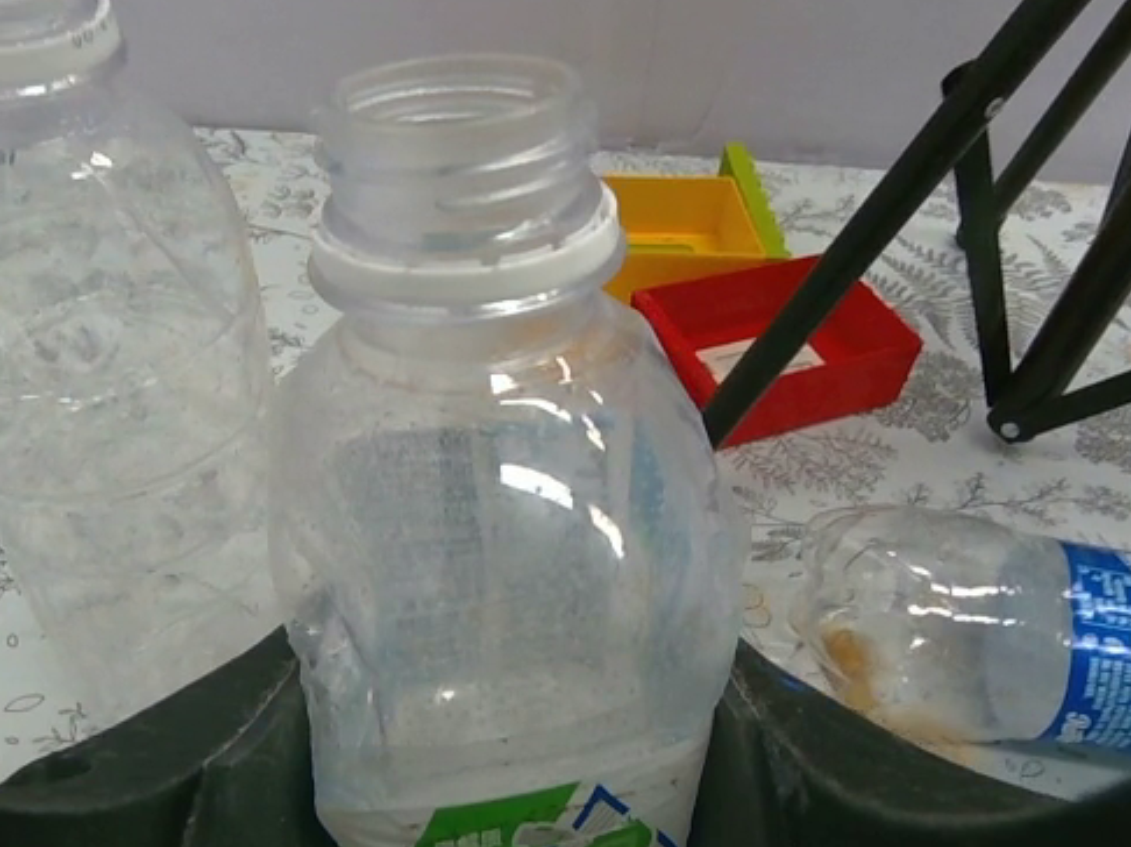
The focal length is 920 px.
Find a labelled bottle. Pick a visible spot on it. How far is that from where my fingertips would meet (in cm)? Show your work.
Where the fingertips would meet: at (520, 605), depth ≈ 14.9 cm
Labelled bottle: at (957, 627), depth ≈ 25.6 cm
Forward = object depth − fingertip depth = 25.6 − 14.9 = 10.7 cm
Right of the fingertips ≈ 12.2 cm
Down from the fingertips ≈ 1.9 cm
Total distance = √(forward² + right² + down²) = √(10.7² + 12.2² + 1.9²) = 16.3 cm
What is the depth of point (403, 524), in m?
0.091
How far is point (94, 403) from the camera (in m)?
0.159
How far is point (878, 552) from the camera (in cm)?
26.5
